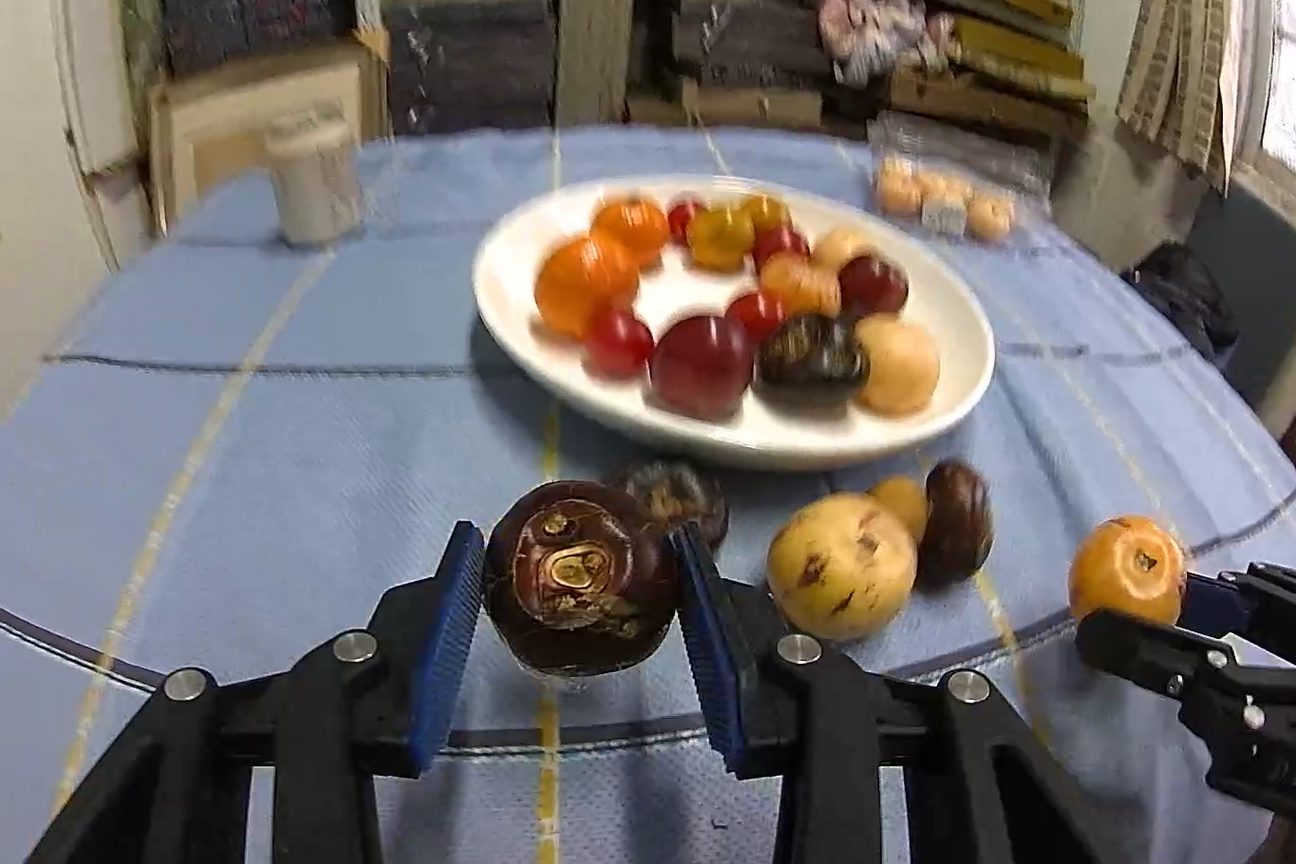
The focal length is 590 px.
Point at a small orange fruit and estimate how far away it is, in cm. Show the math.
Location: (589, 272)
Edges: (539, 313), (630, 251)
Apparent span = sqrt((630 - 539)**2 + (313 - 251)**2) = 110 px
Real span ~ 4.8 cm
Distance = focal length * real span / apparent span = 590 * 4.8 / 110 = 25.7 cm
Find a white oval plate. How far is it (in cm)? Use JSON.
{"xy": [505, 267], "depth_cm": 28.1}
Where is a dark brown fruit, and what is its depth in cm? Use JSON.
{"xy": [578, 584], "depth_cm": 10.4}
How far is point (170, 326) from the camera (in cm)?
29.3
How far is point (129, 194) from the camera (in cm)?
109.7
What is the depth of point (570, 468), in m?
0.22
